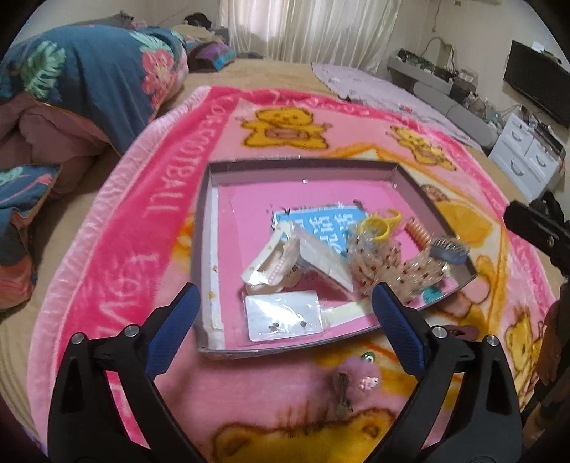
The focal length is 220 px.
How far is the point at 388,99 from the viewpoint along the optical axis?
745mm

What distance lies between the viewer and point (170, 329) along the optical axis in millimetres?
74

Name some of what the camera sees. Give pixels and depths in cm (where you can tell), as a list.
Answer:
- shallow box tray [203,228]: 21.7 cm
- bagged earring card [285,315]: 17.3 cm
- blanket [135,228]: 23.0 cm
- clear red-dotted bow [385,267]
- thin hairpin [342,395]: 12.8 cm

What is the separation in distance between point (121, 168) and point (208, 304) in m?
0.265

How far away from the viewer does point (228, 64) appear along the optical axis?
998 mm

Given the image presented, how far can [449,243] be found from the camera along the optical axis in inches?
7.69

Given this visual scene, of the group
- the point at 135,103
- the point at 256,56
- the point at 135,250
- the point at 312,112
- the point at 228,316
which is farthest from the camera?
the point at 256,56

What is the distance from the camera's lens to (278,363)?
6.04 inches

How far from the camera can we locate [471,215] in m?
0.324

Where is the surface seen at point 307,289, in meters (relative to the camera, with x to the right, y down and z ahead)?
(0.022, 0.059, 0.202)

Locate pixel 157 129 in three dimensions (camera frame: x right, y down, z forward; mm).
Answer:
(-241, -184, 335)

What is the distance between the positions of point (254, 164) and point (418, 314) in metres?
0.259

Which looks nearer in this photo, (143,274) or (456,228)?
(143,274)

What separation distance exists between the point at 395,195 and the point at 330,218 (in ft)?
0.464

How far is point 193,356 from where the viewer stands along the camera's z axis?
15.0 cm

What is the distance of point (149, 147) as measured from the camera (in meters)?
0.316

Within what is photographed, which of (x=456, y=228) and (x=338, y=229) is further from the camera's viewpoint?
(x=456, y=228)
